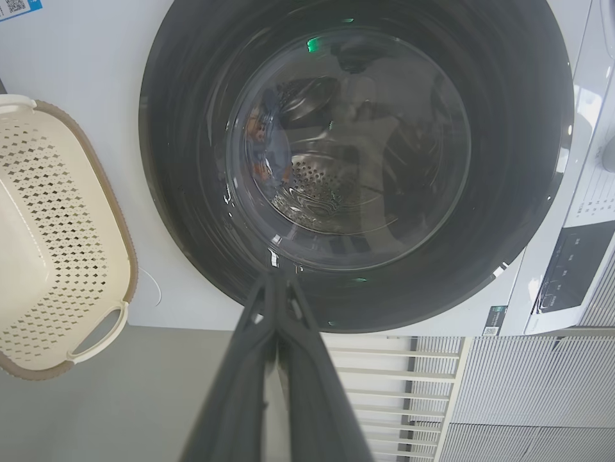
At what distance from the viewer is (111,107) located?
1.222ft

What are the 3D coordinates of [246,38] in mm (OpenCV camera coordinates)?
(-61, -194, 305)

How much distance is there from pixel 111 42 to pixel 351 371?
1642 millimetres

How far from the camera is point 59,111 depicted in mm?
354

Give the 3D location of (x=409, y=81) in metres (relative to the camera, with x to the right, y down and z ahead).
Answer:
(0.110, -0.162, 0.341)

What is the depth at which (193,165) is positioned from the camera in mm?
361

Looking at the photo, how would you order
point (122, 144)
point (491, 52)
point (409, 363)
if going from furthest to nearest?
1. point (409, 363)
2. point (122, 144)
3. point (491, 52)

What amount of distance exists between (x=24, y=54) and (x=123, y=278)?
31.9cm

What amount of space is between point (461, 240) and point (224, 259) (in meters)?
0.297

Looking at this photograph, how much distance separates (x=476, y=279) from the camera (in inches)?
15.20

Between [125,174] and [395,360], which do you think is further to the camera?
[395,360]

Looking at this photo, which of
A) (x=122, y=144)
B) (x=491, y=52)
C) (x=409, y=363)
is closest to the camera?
(x=491, y=52)

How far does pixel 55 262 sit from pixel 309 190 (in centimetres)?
40.5

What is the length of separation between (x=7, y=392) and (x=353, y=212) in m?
0.515

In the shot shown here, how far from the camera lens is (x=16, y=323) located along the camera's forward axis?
38.5 cm

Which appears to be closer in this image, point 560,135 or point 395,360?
point 560,135

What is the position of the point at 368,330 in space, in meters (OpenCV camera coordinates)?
(0.081, 0.134, 0.432)

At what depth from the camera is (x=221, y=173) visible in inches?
15.05

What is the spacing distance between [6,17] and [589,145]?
0.686 m

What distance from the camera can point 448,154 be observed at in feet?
1.199

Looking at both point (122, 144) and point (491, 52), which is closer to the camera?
point (491, 52)

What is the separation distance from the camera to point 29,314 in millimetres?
402

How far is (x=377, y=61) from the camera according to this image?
0.335 meters
